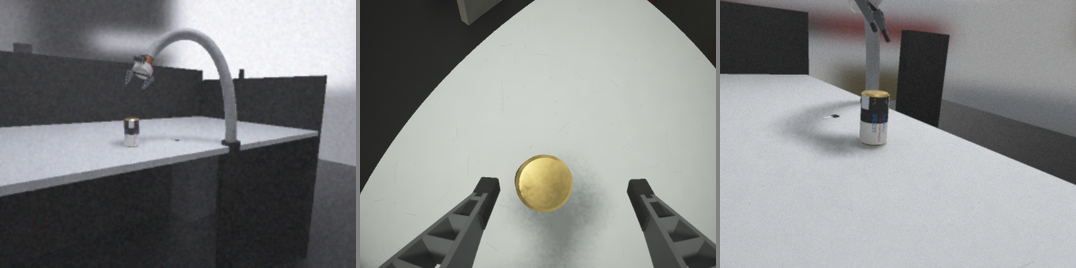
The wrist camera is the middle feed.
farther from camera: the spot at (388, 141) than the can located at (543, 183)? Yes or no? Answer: yes
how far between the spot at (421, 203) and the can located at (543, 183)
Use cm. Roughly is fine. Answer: 24 centimetres
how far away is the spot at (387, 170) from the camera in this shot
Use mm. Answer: 314 millimetres
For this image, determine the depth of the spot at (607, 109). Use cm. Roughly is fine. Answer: 39 centimetres
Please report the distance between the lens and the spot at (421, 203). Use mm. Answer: 313 millimetres
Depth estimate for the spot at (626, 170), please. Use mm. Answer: 371 millimetres
